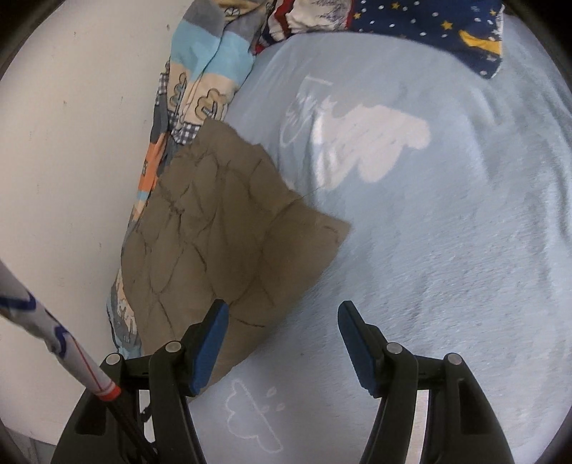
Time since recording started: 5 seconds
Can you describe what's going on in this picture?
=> A crumpled olive-brown piece of cloth lies on a light grey-blue sheet with pale printed shapes. Patterned fabric shows behind the cloth and at the top of the view, and there is a white area on the left. The dark fingers of a gripper reach in from the bottom edge.
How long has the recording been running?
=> It has been running for 5 seconds.
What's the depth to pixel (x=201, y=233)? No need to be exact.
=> About 22 cm.
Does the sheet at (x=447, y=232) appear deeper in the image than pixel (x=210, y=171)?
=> no
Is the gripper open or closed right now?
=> The gripper is open, with a gap between its two dark fingers.
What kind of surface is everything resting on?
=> It's a light grey-blue fabric surface, like a bed sheet, with pale printed shapes.
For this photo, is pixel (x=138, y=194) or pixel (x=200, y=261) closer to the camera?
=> Pixel (x=200, y=261) is closer to the camera.
